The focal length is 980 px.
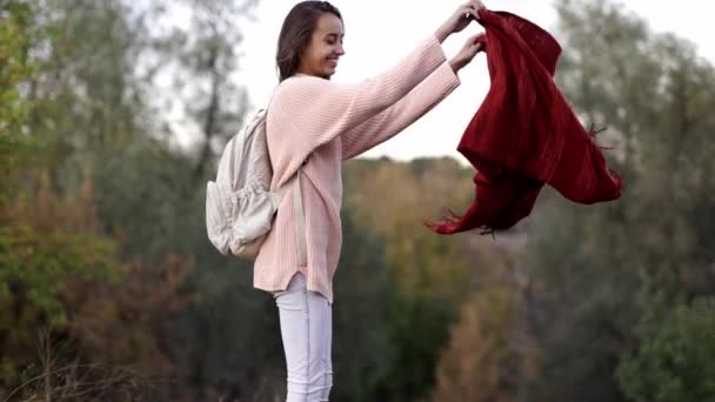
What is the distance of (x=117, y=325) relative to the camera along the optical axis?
22.8 metres

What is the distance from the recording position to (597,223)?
24.8m

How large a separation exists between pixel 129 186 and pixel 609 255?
40.1 feet

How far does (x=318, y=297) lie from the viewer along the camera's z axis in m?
3.36

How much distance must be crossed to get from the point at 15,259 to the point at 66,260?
1261 millimetres

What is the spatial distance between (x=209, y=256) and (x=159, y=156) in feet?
10.1

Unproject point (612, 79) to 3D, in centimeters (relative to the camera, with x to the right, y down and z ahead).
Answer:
(636, -304, 2459)

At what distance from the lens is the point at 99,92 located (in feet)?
81.4

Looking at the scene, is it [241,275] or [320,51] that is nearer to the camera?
[320,51]

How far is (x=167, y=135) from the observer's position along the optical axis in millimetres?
26125

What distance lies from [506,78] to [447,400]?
27.6 m

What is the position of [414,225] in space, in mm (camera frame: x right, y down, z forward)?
(2540, 1073, 43812)

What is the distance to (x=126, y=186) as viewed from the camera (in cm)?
2447

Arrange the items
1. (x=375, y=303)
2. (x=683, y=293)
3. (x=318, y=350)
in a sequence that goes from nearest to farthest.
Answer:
(x=318, y=350), (x=683, y=293), (x=375, y=303)

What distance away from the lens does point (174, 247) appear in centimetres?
2452

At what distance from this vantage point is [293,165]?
3402 mm

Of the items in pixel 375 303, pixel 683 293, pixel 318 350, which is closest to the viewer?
pixel 318 350

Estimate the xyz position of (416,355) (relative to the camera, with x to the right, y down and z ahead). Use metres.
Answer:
(2.21, 5.76, 36.62)

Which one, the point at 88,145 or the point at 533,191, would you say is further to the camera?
the point at 88,145

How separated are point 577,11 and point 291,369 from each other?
23.5m

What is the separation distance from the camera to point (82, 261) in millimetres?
15430

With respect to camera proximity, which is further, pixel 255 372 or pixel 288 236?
pixel 255 372

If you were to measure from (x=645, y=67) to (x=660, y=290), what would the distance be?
6039mm
